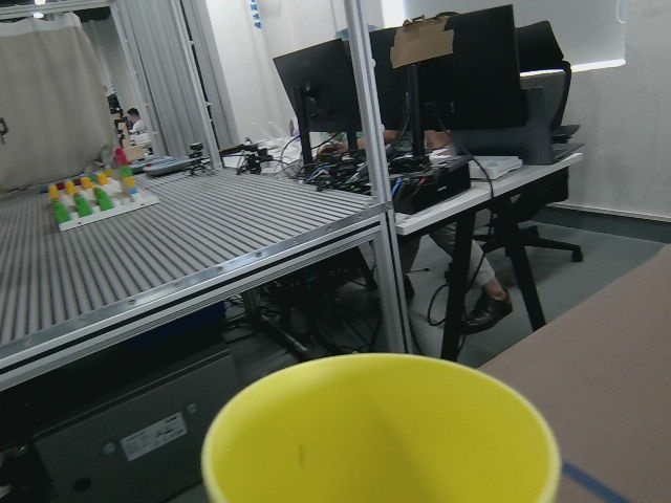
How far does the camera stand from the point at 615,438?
32.6 cm

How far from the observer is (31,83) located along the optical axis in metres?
2.585

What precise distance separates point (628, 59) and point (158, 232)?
7.680 feet

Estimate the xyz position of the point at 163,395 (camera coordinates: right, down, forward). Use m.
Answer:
(-0.399, 0.326, 1.124)

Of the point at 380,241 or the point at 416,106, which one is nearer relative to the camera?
the point at 380,241

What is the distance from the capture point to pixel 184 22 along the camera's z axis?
183.9cm

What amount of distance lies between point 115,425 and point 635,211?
2.598m

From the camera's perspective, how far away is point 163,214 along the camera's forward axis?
141.5 centimetres

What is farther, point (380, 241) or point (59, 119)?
point (59, 119)

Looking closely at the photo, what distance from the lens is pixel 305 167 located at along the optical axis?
5.843 ft

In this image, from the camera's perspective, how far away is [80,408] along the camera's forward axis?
107.7cm

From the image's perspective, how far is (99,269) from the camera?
40.27 inches

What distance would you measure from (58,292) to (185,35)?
129.5 centimetres

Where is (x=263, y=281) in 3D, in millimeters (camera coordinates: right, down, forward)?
(-144, 54, 969)

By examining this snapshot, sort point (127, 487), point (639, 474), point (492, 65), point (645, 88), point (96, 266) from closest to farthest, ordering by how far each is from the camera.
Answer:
1. point (639, 474)
2. point (96, 266)
3. point (127, 487)
4. point (492, 65)
5. point (645, 88)

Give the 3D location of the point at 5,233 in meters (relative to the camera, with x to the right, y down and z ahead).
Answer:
(-1.089, -0.070, 1.602)

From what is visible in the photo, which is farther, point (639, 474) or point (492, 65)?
point (492, 65)

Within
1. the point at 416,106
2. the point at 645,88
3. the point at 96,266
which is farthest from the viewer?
the point at 645,88

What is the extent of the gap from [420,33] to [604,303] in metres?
1.111

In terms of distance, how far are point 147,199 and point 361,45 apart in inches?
37.40

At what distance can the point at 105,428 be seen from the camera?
1.068 m

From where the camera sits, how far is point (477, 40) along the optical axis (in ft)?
4.189

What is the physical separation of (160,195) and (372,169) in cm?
96.5
